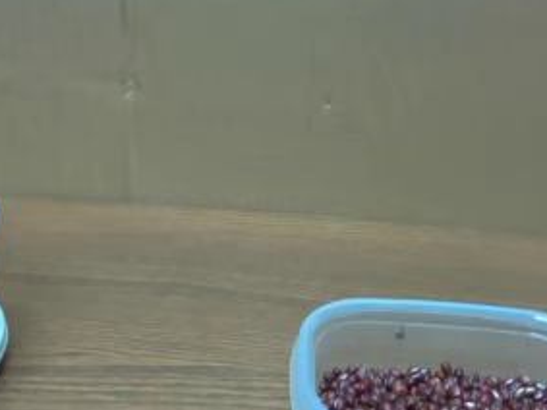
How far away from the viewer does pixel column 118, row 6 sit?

572 mm

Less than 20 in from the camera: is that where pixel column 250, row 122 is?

no

